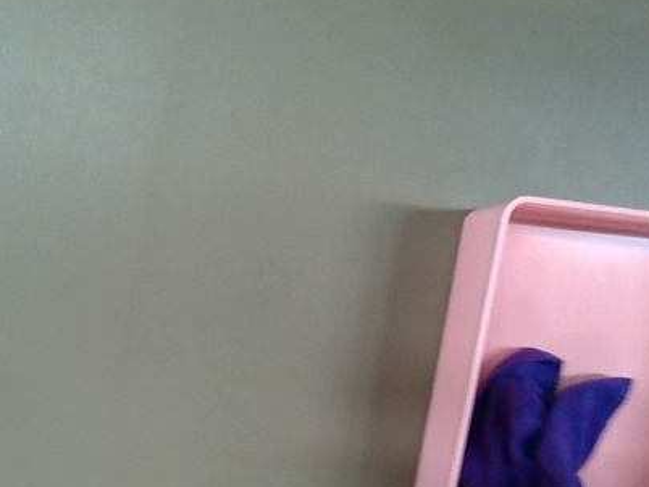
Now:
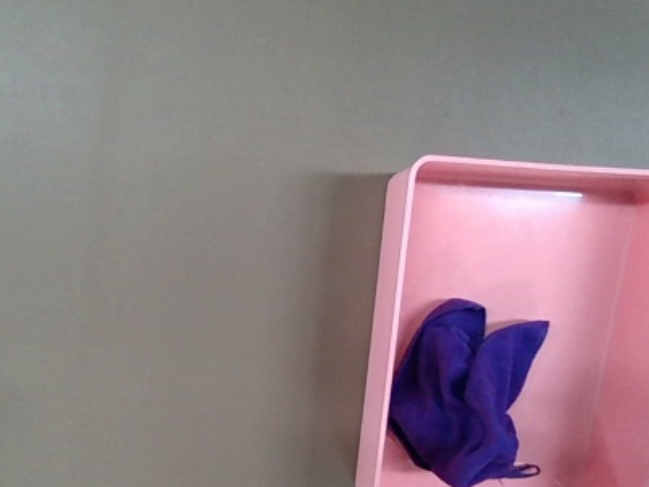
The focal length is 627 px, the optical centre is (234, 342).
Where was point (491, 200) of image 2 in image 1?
[575, 244]
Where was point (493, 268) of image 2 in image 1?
[572, 317]
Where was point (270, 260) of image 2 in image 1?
[331, 295]
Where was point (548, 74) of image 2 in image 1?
[647, 112]
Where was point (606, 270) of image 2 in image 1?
out of view
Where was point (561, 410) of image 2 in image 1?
[634, 473]
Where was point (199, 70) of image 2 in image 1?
[268, 88]
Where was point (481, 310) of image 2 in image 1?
[558, 362]
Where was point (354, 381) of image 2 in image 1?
[412, 429]
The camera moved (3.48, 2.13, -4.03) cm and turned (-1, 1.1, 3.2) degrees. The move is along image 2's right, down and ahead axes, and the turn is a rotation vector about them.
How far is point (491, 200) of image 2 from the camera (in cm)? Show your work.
Match in image 1: (575, 244)
Lens distortion: small
With the camera's turn undone = (575, 244) rotated by (1, -1.1, -3.2) degrees = (554, 215)
Parallax in x = 554 − 491 = 63 px
Pixels from centre = 554 − 234 = 320 px
Depth = (focal length × move right − pixels from centre × move ahead) ÷ parallax = (627 × 3.48 − 320 × (-4.03)) ÷ 63 = (2181.96 − (-1289.6)) ÷ 63 = 3471.56 ÷ 63 = 55.1 cm
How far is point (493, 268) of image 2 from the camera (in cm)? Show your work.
Match in image 1: (572, 317)
Lens distortion: small
With the camera's turn undone = (572, 317) rotated by (1, -1.1, -3.2) degrees = (555, 288)
Parallax in x = 555 − 493 = 62 px
Pixels from centre = 555 − 234 = 321 px
Depth = (focal length × move right − pixels from centre × move ahead) ÷ parallax = (627 × 3.48 − 321 × (-4.03)) ÷ 62 = (2181.96 − (-1293.63)) ÷ 62 = 3475.59 ÷ 62 = 56.1 cm
